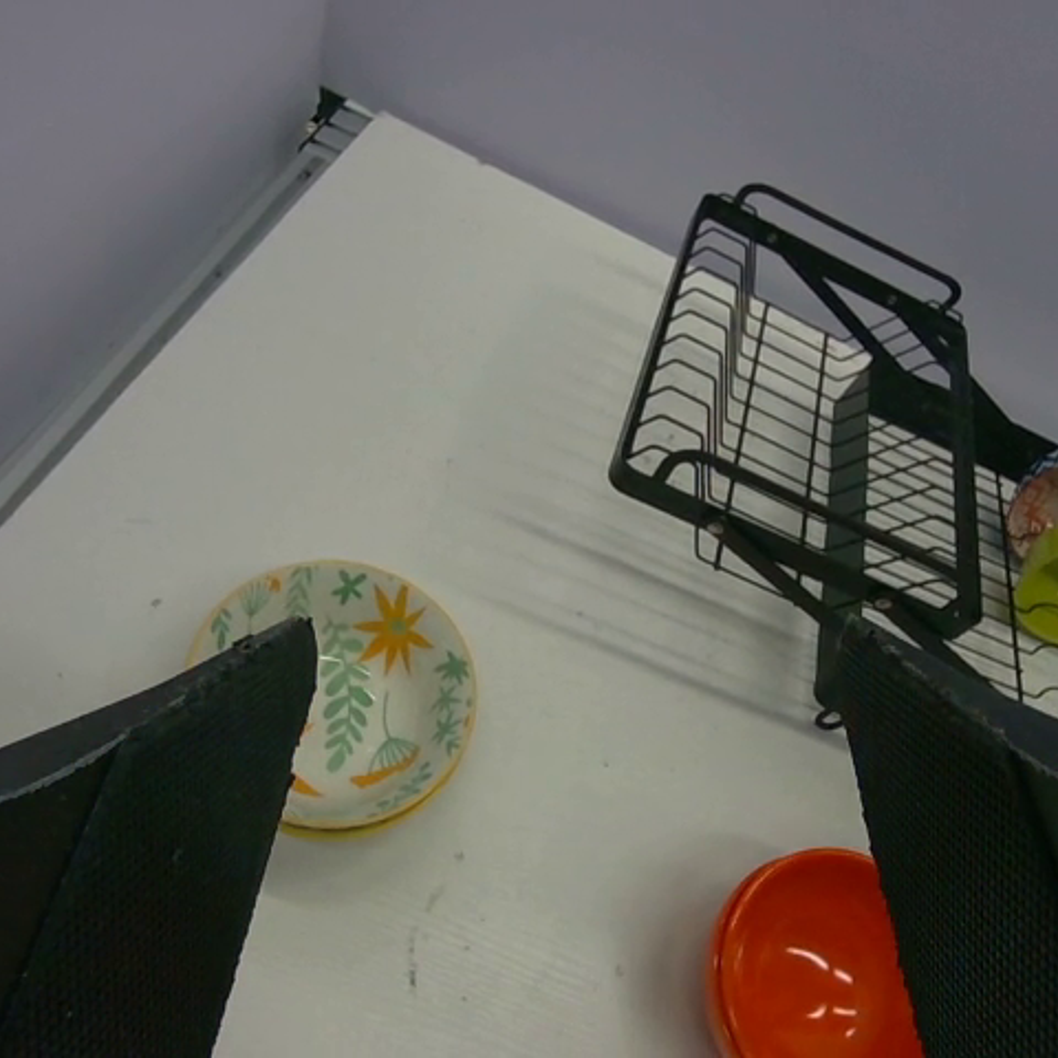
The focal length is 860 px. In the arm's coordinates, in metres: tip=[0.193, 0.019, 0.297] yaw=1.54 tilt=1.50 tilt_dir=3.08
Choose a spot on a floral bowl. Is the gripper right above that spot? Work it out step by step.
Floral bowl: pixel (386, 732)
Spot straight below the gripper: (348, 983)
Error right in the image ≈ -0.003 m
Error up in the image ≈ 0.103 m
Image right, in the arm's axes = (cos(yaw), sin(yaw)) = (cos(1.54), sin(1.54)) = (0.031, 1.000)
Image up, in the arm's axes = (-sin(yaw), cos(yaw)) = (-1.000, 0.031)
Move = error right × image right + error up × image up = -0.003 × (0.031, 1.000) + 0.103 × (-1.000, 0.031) = (-0.103, 0.000) m
Target = tip + move = (0.193, 0.019) + (-0.103, 0.000) = (0.090, 0.019) m
Distance to move = √((-0.103)² + 0.000²) = 0.103 m
Lined up (within 0.02 m)? 0.103 ≥ 0.02, so no
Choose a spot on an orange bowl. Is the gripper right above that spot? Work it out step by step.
Orange bowl: pixel (807, 957)
Spot straight below the gripper: (348, 983)
Error right in the image ≈ 0.205 m
Error up in the image ≈ 0.016 m
Image right, in the arm's axes = (cos(yaw), sin(yaw)) = (cos(1.54), sin(1.54)) = (0.031, 1.000)
Image up, in the arm's axes = (-sin(yaw), cos(yaw)) = (-1.000, 0.031)
Move = error right × image right + error up × image up = 0.205 × (0.031, 1.000) + 0.016 × (-1.000, 0.031) = (-0.010, 0.205) m
Target = tip + move = (0.193, 0.019) + (-0.010, 0.205) = (0.183, 0.224) m
Distance to move = √((-0.010)² + 0.205²) = 0.205 m
Lined up (within 0.02 m)? 0.205 ≥ 0.02, so no
